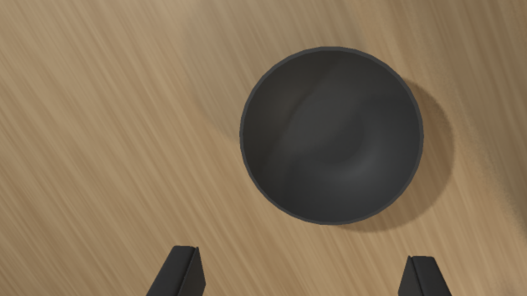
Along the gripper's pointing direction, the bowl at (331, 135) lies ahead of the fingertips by 20.5 cm.
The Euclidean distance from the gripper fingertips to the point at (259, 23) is 24.8 cm.
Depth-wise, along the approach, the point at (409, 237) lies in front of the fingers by 17.3 cm.
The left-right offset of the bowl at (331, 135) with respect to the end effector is 2.2 cm right.
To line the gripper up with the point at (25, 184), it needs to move 31.8 cm left.
